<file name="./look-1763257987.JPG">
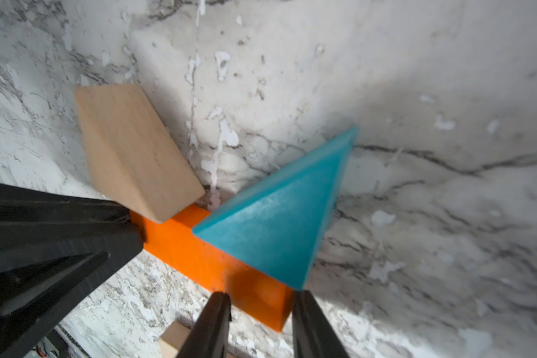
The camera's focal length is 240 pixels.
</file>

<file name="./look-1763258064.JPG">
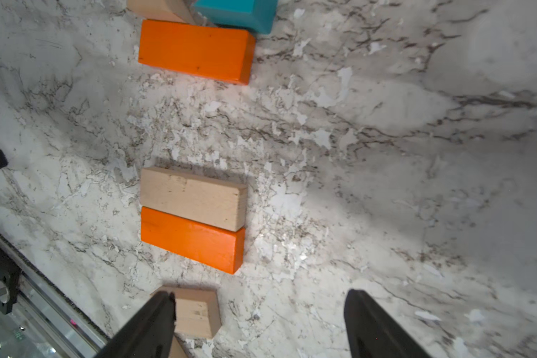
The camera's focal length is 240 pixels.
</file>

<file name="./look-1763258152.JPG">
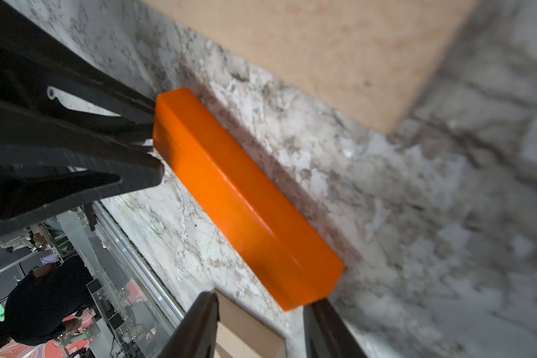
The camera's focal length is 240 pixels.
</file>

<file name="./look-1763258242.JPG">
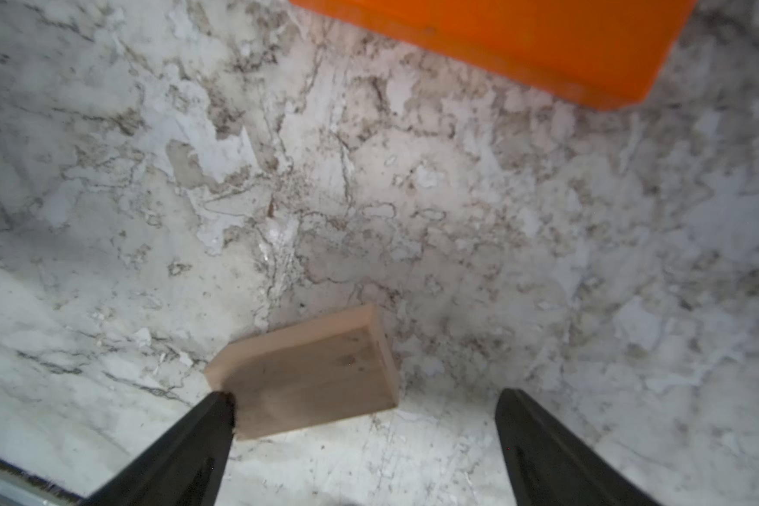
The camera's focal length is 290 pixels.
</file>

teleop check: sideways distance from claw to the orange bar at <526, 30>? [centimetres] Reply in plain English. Roughly 3.5 cm to the right for the orange bar at <526, 30>.
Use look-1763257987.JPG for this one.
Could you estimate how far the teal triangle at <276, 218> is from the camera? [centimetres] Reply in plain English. It's about 6.3 cm away.
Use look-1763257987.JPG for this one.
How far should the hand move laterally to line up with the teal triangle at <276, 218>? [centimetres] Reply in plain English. Approximately 0.5 cm to the right.
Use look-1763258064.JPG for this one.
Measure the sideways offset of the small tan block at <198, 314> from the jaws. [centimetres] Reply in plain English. About 4.3 cm to the left.
